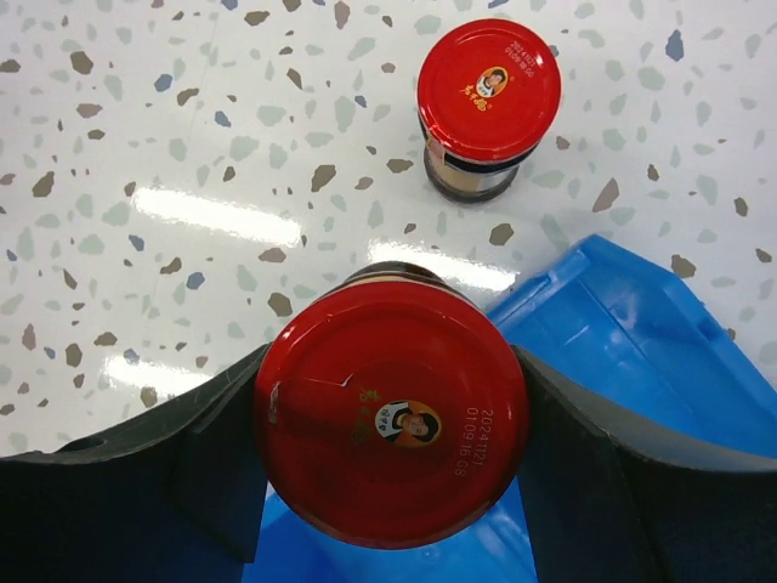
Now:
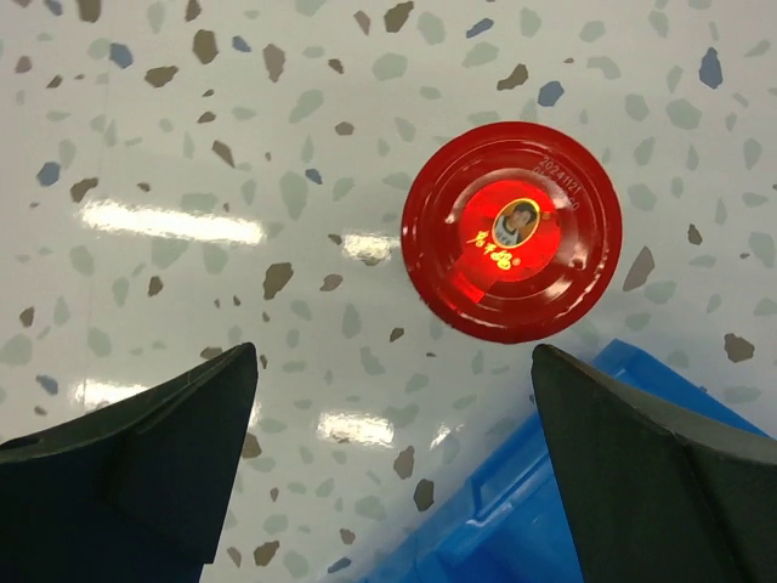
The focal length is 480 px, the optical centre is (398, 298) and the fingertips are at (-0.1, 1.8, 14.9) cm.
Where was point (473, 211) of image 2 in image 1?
[463, 72]
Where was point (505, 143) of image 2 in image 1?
[488, 32]
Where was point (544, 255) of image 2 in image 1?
[508, 104]
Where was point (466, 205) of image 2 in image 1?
[460, 69]
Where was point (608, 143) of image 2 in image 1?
[590, 96]
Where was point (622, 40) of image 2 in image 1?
[607, 19]
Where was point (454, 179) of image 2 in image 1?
[452, 54]
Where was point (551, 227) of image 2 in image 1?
[514, 87]
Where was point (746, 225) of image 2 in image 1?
[695, 169]
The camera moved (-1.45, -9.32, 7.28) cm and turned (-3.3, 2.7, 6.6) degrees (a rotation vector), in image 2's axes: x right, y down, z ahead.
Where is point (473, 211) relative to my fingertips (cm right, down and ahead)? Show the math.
Same point in image 1: (463, 72)
Lens distortion: small
Without the rotation = (463, 72) rotated by (3.3, -2.7, -6.6) degrees = (413, 33)
Shift in y = 33 - 211 = -178 px
Pixels from centre = 33 - 298 = -265 px
Depth = (focal length * move down - pixels from centre * move ahead) / shift = (480 * (-9.32) - (-265) * 7.28) / (-178) = (-4473.6 - (-1929.2)) / (-178) = -2544.4 / (-178) = 14.3 cm
Right of the camera = (x - centre x) * depth / focal length = (473 - 398) * 14.3 / 480 = 2.2 cm
Down from the camera = (y - centre y) * depth / focal length = (211 - 298) * 14.3 / 480 = -2.6 cm
From the fingertips = (right, down, depth) - fingertips = (2.2, -2.6, 14.3) - (-0.1, 1.8, 14.9) = (2.3, -4.4, -0.6) cm
Between the fingers? no
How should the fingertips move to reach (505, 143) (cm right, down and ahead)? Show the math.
Same point in image 1: (488, 32)
Lens distortion: small
Without the rotation = (488, 32) rotated by (3.3, -2.7, -6.6) degrees = (434, -11)
Shift in y = -11 - 143 = -154 px
Pixels from centre = -11 - 298 = -309 px
Depth = (focal length * move down - pixels from centre * move ahead) / shift = (480 * (-9.32) - (-309) * 7.28) / (-154) = (-4473.6 - (-2249.52)) / (-154) = -2224.08 / (-154) = 14.4 cm
Right of the camera = (x - centre x) * depth / focal length = (505 - 398) * 14.4 / 480 = 3.2 cm
Down from the camera = (y - centre y) * depth / focal length = (143 - 298) * 14.4 / 480 = -4.7 cm
From the fingertips = (right, down, depth) - fingertips = (3.2, -4.7, 14.4) - (-0.1, 1.8, 14.9) = (3.3, -6.5, -0.5) cm
Between the fingers? no
